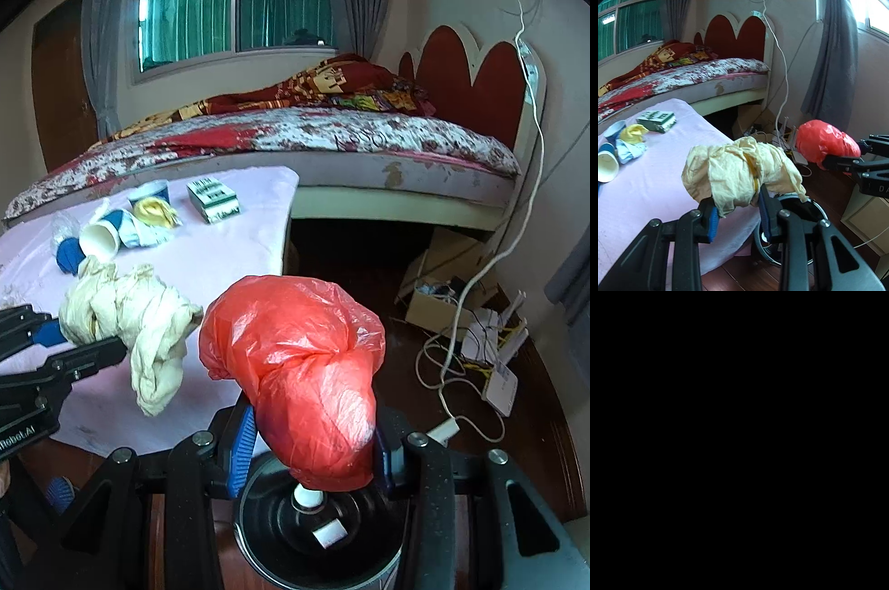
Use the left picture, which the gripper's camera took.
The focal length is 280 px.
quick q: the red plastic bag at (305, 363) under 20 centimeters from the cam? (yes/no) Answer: Yes
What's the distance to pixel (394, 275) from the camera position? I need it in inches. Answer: 38.2 inches
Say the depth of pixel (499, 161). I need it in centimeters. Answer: 57.4 centimeters
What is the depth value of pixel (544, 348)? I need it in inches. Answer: 22.6 inches
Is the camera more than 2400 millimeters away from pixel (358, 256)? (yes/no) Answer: No
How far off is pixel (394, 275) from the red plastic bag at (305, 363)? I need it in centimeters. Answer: 95.5 centimeters
